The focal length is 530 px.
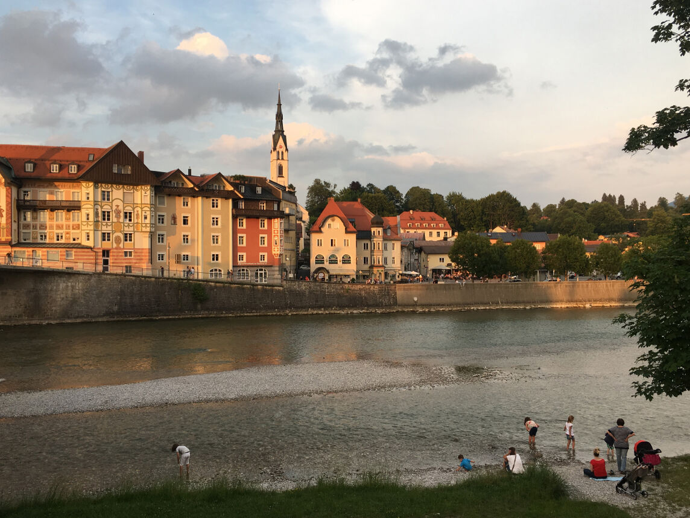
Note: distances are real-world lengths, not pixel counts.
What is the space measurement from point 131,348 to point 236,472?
27850mm

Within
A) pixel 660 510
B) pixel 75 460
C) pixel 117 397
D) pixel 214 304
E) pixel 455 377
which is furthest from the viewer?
pixel 214 304

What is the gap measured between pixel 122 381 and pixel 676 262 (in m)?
28.9

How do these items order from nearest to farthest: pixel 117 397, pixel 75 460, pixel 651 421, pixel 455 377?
1. pixel 75 460
2. pixel 651 421
3. pixel 117 397
4. pixel 455 377

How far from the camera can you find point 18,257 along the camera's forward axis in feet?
186

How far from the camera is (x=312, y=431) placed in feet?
72.3

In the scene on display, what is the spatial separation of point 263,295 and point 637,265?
53557mm

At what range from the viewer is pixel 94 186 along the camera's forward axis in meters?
63.2

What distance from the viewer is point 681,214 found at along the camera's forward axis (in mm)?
14844

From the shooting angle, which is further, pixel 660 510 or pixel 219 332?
pixel 219 332

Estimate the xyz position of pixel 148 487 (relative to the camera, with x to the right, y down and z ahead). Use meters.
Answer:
(-5.74, 6.65, 15.44)

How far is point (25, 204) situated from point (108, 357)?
34320mm

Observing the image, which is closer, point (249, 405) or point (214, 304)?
point (249, 405)

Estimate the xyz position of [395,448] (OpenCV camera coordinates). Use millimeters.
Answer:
(1903, 7148, 19984)

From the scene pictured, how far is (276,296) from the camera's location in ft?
214

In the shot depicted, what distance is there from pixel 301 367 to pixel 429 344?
45.6 ft

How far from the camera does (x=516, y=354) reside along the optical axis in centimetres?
4031

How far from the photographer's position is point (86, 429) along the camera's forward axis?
22355mm

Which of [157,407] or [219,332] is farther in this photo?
[219,332]

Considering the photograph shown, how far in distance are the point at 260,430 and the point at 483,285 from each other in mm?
57760

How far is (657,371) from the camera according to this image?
13809mm

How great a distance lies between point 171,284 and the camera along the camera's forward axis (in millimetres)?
60381

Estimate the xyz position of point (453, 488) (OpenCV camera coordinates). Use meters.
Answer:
(3.05, 6.46, 14.91)
